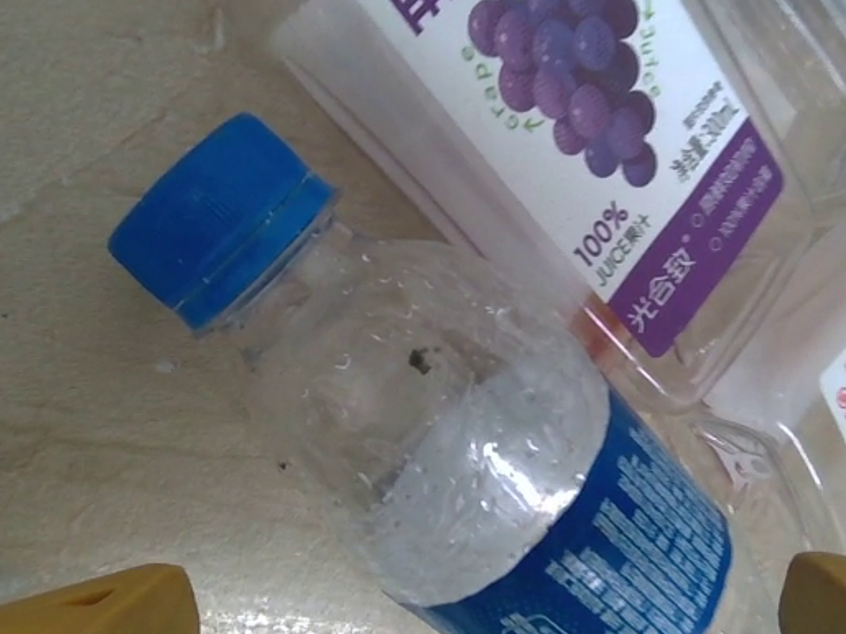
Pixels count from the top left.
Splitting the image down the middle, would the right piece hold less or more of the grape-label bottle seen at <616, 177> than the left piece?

more

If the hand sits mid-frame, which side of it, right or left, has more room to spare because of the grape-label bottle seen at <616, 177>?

left

